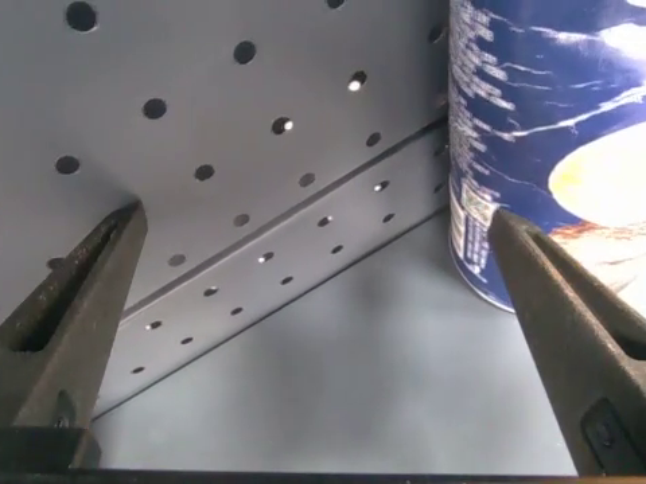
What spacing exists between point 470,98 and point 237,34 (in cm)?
5.7

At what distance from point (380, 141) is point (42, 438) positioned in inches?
4.62

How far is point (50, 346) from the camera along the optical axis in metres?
0.074

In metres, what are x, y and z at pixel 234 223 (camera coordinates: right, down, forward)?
(-0.028, -0.006, 0.139)

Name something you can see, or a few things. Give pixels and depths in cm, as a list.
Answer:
- back can (580, 135): 10.0 cm

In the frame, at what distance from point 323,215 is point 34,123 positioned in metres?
0.093

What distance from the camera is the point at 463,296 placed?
0.579ft

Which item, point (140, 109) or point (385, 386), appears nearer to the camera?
point (140, 109)

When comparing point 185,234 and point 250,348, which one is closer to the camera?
point 185,234

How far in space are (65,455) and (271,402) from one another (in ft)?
0.396

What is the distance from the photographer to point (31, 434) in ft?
0.196

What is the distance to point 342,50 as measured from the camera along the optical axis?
11.1 centimetres

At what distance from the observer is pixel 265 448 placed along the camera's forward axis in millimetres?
165

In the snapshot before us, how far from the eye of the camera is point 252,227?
0.475 ft

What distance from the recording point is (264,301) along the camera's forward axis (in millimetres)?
179

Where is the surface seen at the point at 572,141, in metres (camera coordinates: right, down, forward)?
(0.054, -0.022, 0.102)

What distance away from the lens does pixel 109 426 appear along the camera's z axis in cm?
18.1

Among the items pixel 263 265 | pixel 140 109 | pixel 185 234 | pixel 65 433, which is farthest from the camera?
pixel 263 265
